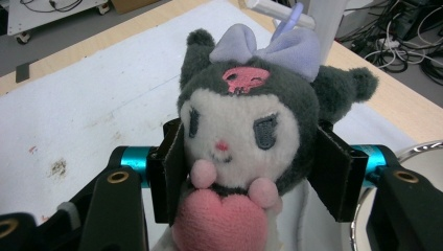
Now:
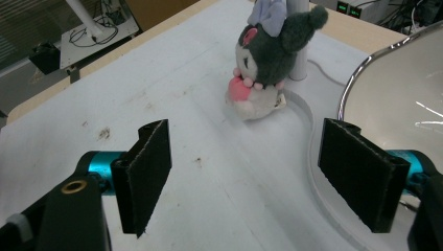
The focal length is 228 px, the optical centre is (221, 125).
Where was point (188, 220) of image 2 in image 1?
out of view
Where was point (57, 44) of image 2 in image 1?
[5, 3]
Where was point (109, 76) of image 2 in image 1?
[67, 85]
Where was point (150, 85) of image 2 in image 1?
[120, 106]
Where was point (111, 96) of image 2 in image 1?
[69, 114]
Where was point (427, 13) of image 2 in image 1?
[401, 28]
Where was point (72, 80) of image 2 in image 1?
[19, 78]
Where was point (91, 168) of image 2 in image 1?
on the gripper
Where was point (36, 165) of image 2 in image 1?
out of view
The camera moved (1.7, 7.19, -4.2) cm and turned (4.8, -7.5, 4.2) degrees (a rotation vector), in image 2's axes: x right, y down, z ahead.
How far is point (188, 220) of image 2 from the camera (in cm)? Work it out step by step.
Match in image 1: out of view, so can't triangulate
Depth ≈ 21.6 cm
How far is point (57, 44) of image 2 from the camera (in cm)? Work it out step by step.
Match in image 1: (5, 3)
Lens distortion: small
With the camera's turn undone = (5, 3) rotated by (-4.8, 7.5, -4.2) degrees = (55, 50)
Shift in y = 50 - 44 = 6 px, too small to triangulate
Depth ≈ 212.2 cm
